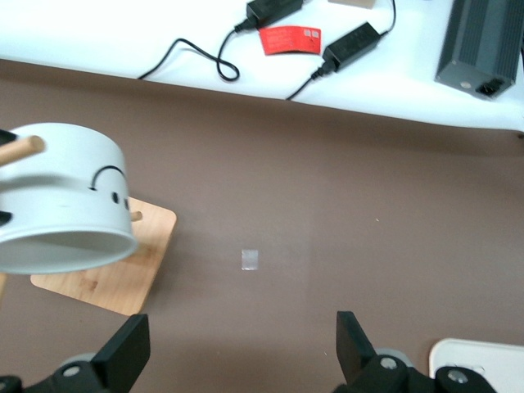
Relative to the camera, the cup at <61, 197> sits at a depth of 0.197 m.
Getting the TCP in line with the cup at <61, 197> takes 0.117 m left and 0.061 m up.
